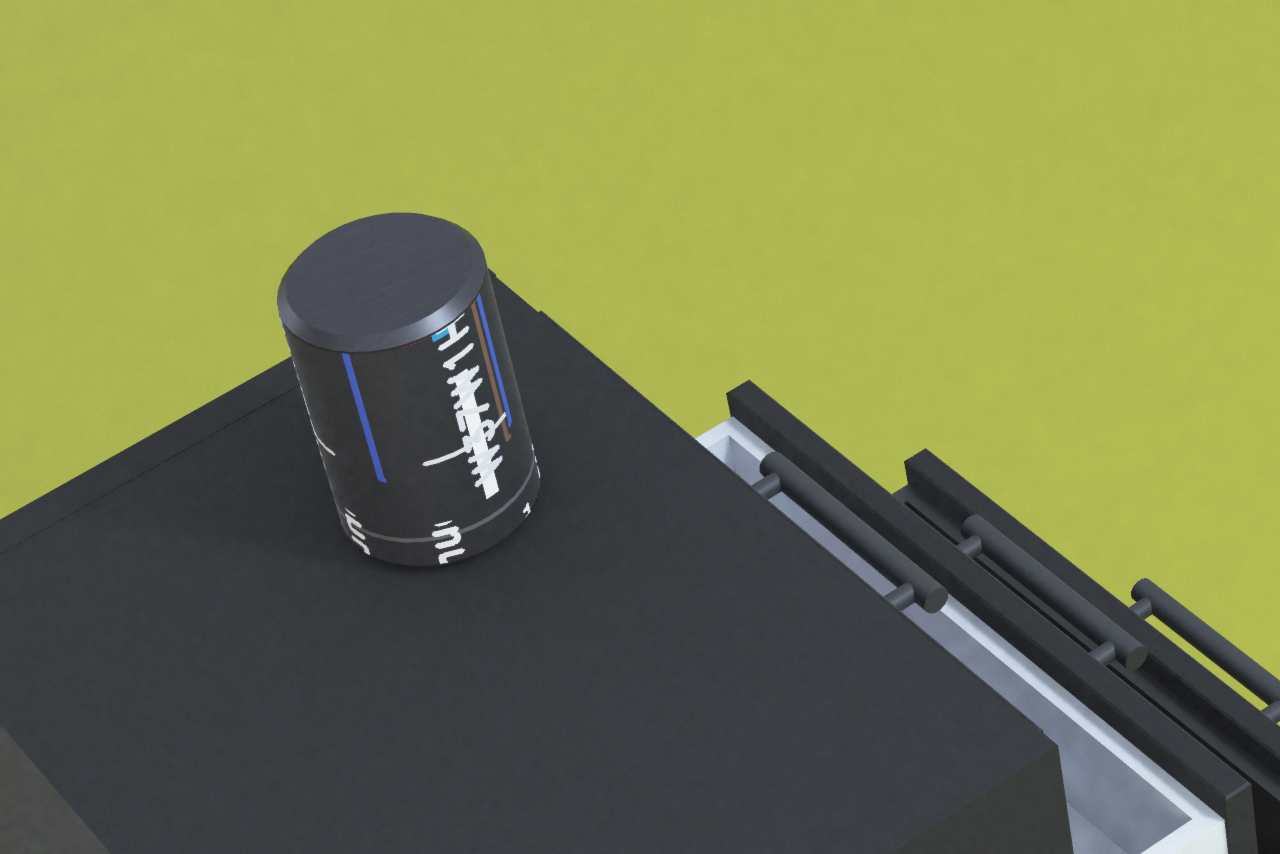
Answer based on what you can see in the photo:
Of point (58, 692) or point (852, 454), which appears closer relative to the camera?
point (58, 692)

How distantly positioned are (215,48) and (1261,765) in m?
1.138

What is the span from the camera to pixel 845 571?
138.5cm

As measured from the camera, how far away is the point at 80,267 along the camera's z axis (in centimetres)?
236.6

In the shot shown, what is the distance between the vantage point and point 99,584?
1.446 metres

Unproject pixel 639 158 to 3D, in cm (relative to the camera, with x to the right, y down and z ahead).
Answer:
(0.0, -15.9, 235.3)

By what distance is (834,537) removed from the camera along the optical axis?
1.591 meters

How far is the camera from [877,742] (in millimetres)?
1321

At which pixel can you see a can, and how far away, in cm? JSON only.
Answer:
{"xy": [410, 388], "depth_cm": 136.2}

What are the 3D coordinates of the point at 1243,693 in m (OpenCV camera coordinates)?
(0.296, 0.130, 1.948)

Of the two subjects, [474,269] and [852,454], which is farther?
[852,454]

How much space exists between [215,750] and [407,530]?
0.343ft

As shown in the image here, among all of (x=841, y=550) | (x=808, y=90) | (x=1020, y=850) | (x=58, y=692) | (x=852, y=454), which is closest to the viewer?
(x=1020, y=850)

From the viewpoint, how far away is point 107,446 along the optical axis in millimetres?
2237

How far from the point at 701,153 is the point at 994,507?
69.8cm

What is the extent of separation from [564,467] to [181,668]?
0.158 meters

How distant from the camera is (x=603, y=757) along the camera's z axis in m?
1.337

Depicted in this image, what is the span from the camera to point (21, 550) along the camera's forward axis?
4.814 ft
